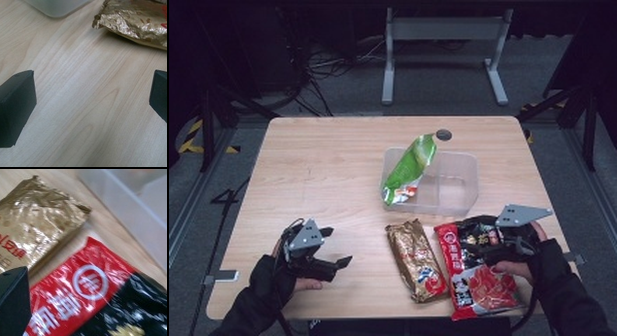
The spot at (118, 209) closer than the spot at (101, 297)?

no

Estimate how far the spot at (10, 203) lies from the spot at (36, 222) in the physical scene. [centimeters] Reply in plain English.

About 3.3 cm, straight-line.

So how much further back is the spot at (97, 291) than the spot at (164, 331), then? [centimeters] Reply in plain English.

2.4 cm.

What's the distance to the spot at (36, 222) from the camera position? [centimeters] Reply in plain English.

Looks like 20.7 cm.

